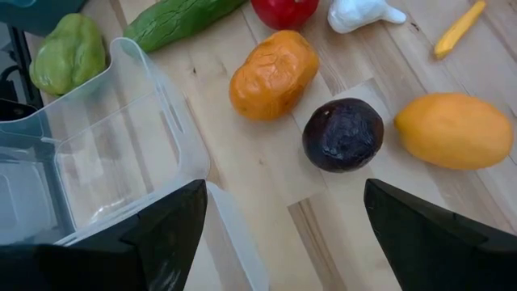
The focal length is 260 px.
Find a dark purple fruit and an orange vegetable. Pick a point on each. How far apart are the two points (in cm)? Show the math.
Dark purple fruit: pixel (343, 132), depth ≈ 20.2 cm
Orange vegetable: pixel (273, 74), depth ≈ 22.0 cm
Difference in the image plane ≈ 7.3 cm
Depth difference = 22.0 - 20.2 = 1.8 cm
Straight-line distance = √(difference in the image plane² + depth difference²) = √(7.3² + 1.8²) = 7.5 cm
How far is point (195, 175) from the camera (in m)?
0.28
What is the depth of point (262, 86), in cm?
22.0
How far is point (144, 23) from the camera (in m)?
0.28
